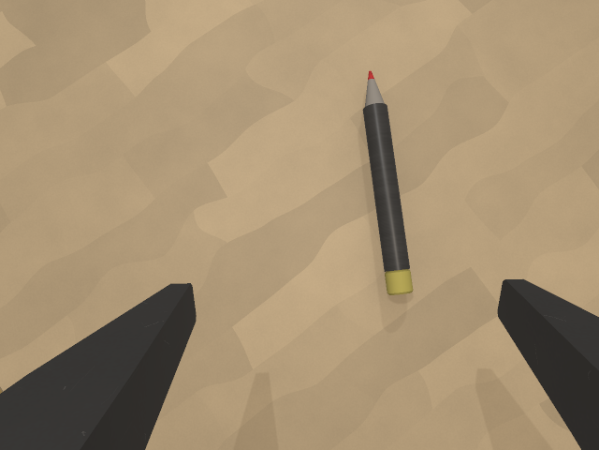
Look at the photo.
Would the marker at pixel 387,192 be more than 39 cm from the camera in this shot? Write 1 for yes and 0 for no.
0
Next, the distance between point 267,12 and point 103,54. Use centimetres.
Just about 9.2 cm.
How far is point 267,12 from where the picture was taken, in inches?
Roughly 9.3 in from the viewpoint.
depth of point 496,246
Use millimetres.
Point 496,246 sits about 215 mm away.
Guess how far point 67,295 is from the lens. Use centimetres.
Point 67,295 sits about 22.0 cm away.
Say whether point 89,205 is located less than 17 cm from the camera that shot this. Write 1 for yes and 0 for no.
0
